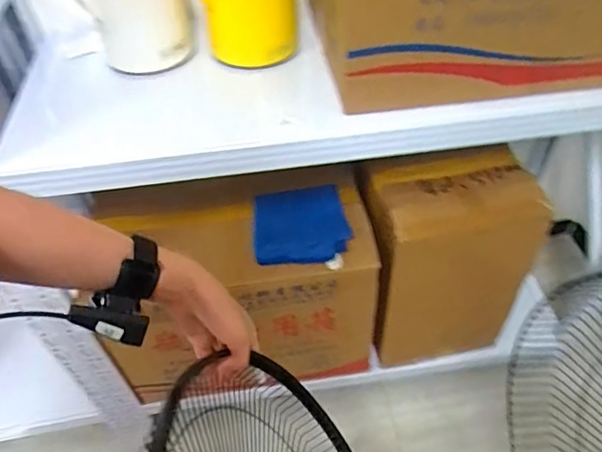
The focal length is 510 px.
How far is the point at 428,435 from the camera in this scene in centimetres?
137.1

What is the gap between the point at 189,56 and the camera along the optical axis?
86.9cm

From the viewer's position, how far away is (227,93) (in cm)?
91.5

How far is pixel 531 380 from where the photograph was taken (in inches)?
18.65

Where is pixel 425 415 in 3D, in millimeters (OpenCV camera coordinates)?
(341, 520, 1399)

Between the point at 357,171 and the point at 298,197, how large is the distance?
141mm

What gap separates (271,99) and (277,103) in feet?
0.047

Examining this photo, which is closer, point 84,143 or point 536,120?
point 536,120

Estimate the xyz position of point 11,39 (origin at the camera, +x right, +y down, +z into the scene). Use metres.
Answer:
(-0.552, -0.357, 0.973)

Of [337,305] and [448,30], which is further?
[337,305]

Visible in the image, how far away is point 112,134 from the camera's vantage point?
98.9 cm

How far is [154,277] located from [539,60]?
0.605m

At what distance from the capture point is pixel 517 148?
4.683 feet

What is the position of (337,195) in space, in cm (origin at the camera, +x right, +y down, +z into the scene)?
(7.8, -6.5, 109.2)

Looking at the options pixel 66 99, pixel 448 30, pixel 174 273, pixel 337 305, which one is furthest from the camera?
pixel 337 305

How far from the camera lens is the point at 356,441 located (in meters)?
1.395

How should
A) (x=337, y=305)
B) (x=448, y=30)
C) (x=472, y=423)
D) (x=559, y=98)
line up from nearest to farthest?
1. (x=448, y=30)
2. (x=559, y=98)
3. (x=337, y=305)
4. (x=472, y=423)

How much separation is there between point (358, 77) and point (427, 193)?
37.1cm

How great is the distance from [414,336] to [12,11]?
3.656ft

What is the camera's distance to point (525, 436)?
50.3cm

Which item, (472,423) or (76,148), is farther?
(472,423)

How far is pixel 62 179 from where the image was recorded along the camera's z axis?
2.376ft

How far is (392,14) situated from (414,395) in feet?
3.281
